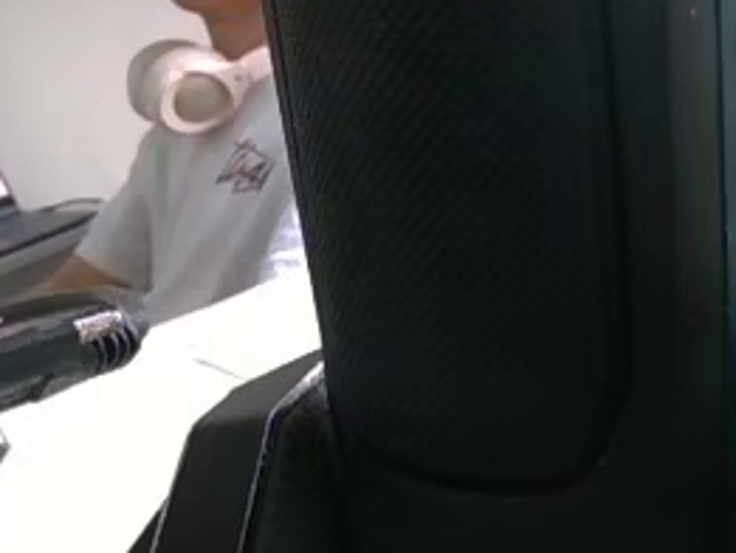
At what distance from the camera does point [430, 179] appear in millimetres? Approximately 67 mm.
Estimate the camera's range to point [331, 512]. Use millimetres. Approximately 83 mm.
Distance of point [430, 179] relative to point [444, 190] in millimetres? Approximately 1 mm.
Estimate how far from the lens point [444, 190] is. Use millimetres. Approximately 67 mm.
So how far away from us is point [630, 173] in this picture in millimetres? Approximately 64 mm.
Could you estimate how far point [455, 71] is from the camera in millimetres? Approximately 64 mm.
Give me the depth of point [441, 235]. Use millimetres. Approximately 68 mm.
Find the real distance, not the image one, between point [353, 128] and point [441, 235]. Use millimetres. Approximately 9 mm.
